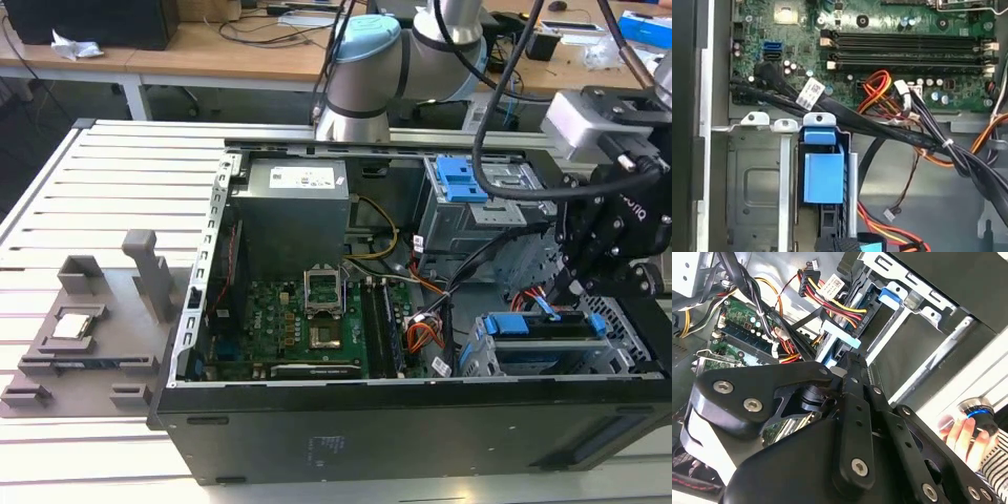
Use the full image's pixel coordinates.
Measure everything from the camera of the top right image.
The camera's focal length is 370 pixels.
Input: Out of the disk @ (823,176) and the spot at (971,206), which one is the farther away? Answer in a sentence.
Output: Comparing how far the disk @ (823,176) and the spot at (971,206) are from the camera, the farther is the spot at (971,206).
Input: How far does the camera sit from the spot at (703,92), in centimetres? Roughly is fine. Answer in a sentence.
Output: The estimated depth of the spot at (703,92) from the camera is 18 centimetres.
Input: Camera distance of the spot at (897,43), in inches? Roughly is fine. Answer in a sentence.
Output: The camera sees the spot at (897,43) at a depth of 13 inches.
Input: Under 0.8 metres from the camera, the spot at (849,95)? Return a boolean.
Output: true
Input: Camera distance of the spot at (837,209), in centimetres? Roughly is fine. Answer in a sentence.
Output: Relative to the camera, the spot at (837,209) sits at a depth of 20 centimetres.
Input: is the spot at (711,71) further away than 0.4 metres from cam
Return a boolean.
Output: false
